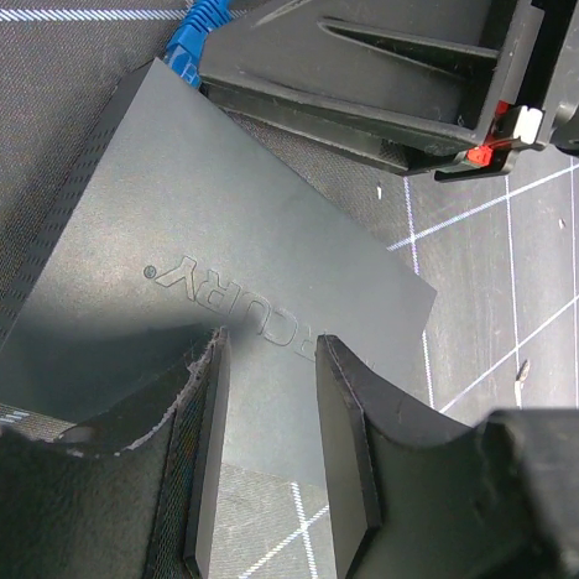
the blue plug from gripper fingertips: 10 centimeters
